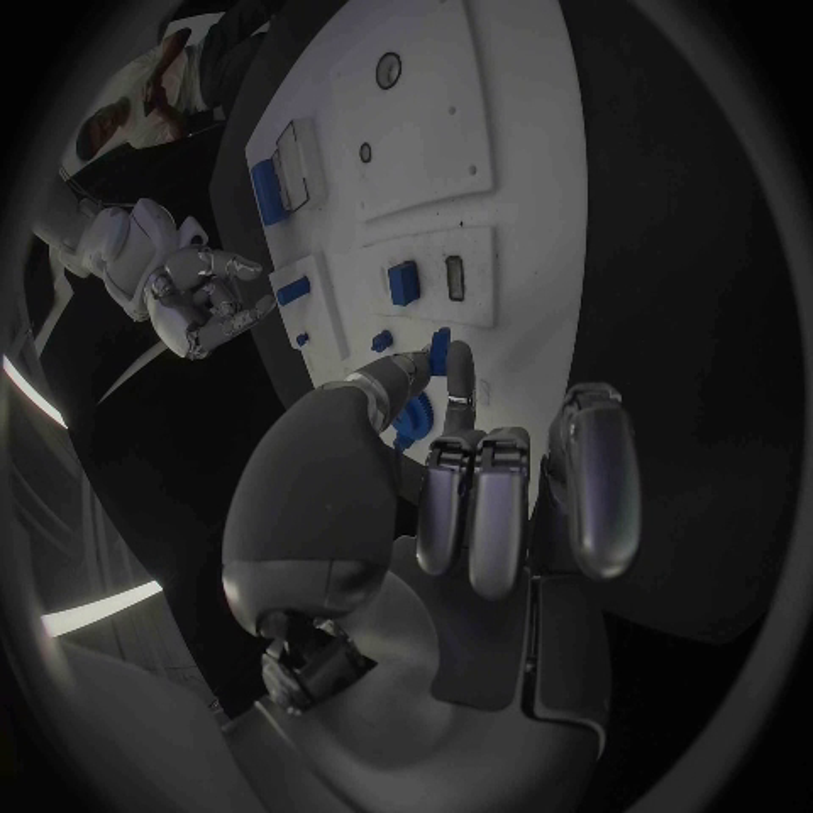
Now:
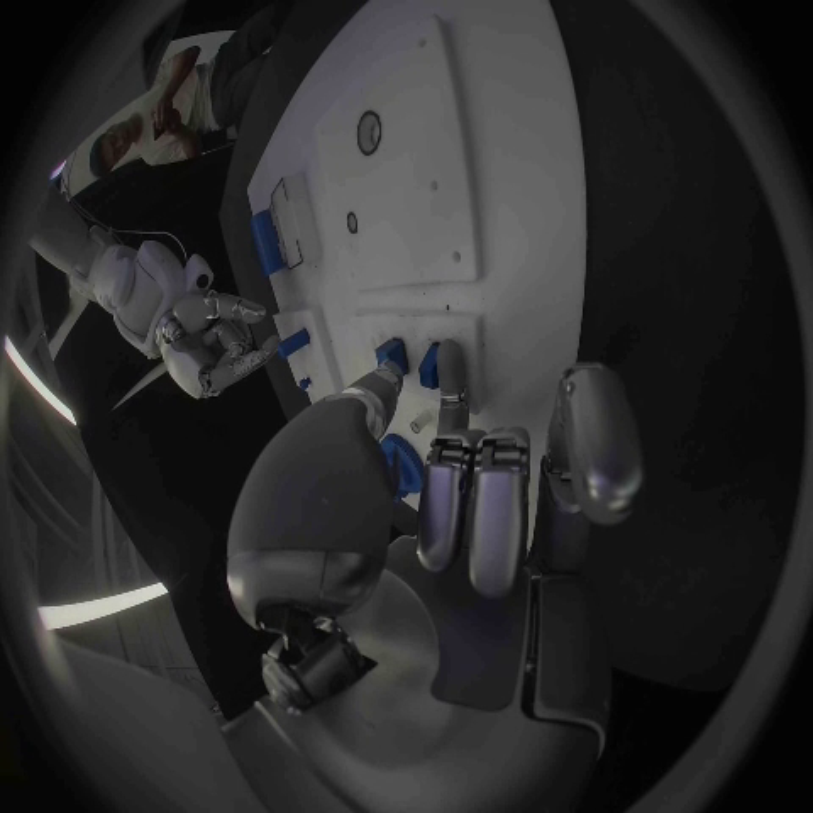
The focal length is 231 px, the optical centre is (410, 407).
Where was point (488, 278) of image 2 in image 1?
[502, 191]
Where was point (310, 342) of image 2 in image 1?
[310, 291]
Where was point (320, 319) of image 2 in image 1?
[323, 264]
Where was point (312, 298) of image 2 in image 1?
[314, 245]
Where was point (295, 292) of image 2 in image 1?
[295, 241]
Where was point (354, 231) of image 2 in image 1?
[368, 160]
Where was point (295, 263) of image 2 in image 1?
[300, 203]
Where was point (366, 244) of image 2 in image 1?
[379, 172]
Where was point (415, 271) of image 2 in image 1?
[431, 189]
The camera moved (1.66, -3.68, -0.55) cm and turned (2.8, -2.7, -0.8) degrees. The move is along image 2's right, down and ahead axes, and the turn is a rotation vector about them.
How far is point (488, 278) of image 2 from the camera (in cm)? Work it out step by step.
In image 1: (502, 191)
Lens distortion: too large to triangulate
Depth by eye ≈ 10.7 cm
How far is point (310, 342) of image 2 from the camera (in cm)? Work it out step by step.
In image 1: (310, 291)
Lens distortion: too large to triangulate
Depth by eye ≈ 25.5 cm
